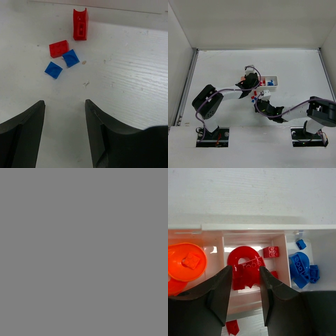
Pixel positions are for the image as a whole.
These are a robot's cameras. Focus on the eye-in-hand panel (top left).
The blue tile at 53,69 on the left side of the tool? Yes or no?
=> Yes
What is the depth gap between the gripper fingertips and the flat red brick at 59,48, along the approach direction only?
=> Approximately 6.5 cm
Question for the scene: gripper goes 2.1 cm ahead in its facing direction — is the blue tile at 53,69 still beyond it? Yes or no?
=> Yes
